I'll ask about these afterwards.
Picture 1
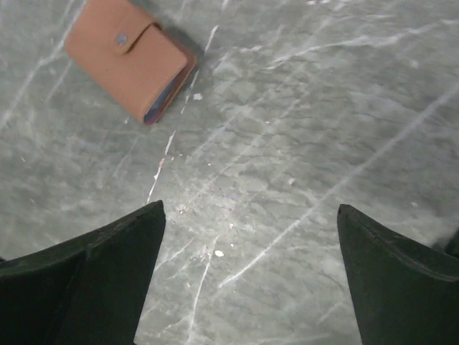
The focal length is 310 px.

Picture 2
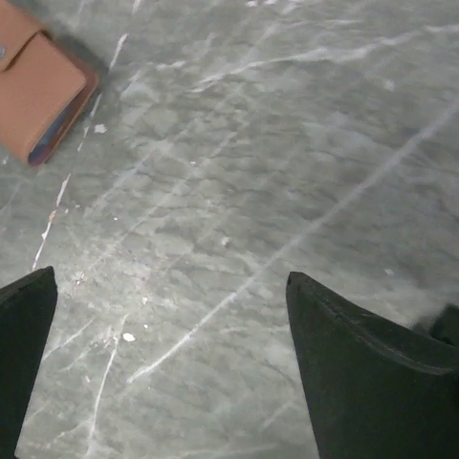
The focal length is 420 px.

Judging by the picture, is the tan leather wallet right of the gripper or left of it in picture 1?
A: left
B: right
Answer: A
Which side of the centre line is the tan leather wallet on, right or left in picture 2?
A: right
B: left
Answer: B
